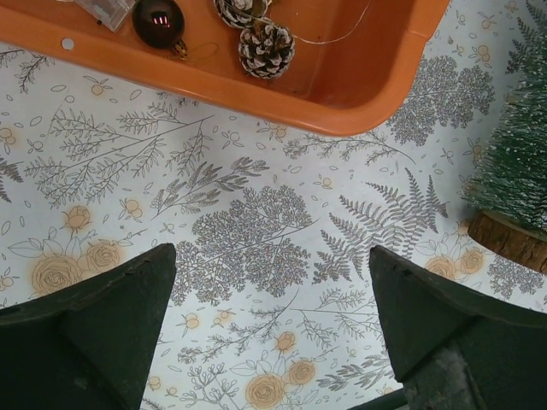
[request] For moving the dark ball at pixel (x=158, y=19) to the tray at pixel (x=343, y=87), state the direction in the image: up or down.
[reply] down
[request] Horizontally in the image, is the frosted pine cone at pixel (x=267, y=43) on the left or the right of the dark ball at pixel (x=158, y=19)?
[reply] right
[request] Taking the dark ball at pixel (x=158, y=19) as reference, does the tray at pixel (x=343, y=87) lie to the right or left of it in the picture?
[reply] right
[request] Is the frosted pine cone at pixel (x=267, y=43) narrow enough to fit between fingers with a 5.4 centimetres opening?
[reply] yep
